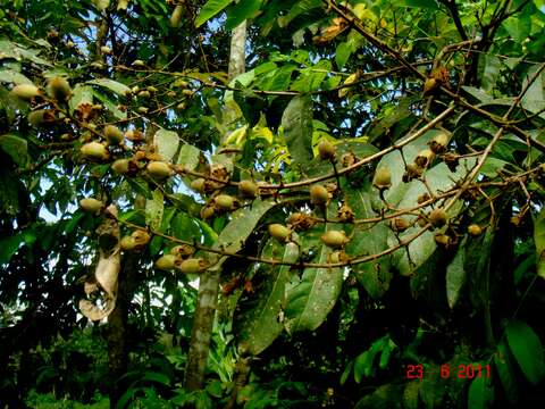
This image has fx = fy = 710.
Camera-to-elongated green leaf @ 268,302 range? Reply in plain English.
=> It's about 105.3 cm away.
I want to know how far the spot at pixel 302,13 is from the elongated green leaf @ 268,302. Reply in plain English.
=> roughly 50.1 cm
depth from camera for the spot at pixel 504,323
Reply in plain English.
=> 127.9 cm from the camera.
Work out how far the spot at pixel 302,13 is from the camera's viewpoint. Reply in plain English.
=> Maybe 121.1 cm.
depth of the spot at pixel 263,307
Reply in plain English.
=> It's roughly 105.2 cm from the lens.
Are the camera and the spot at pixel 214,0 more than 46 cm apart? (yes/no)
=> Yes.
